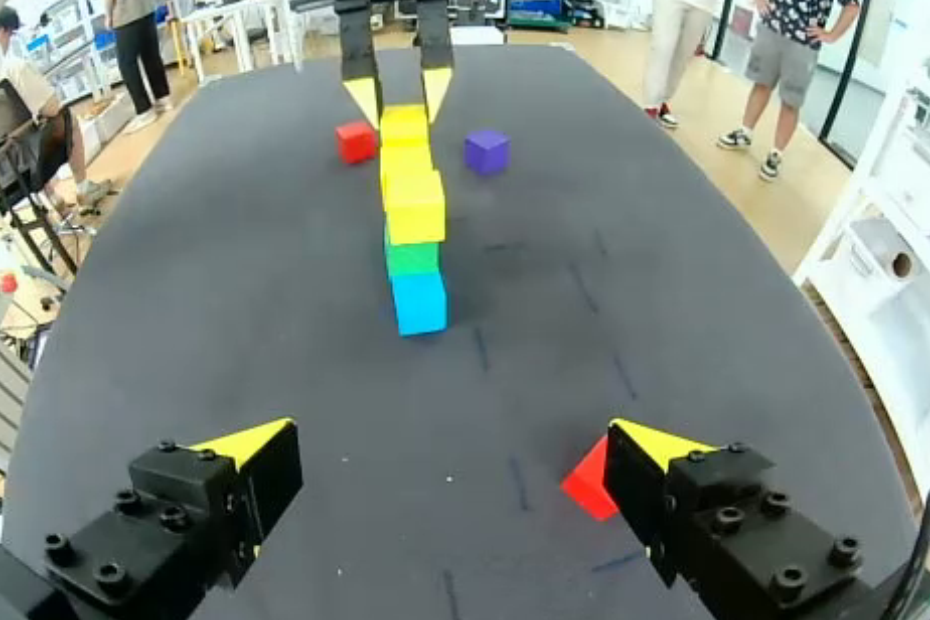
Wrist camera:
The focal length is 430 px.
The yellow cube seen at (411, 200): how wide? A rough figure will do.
About 31 millimetres
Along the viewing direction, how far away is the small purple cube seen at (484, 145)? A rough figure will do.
About 376 millimetres
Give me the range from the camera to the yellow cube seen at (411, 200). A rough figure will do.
About 217 millimetres
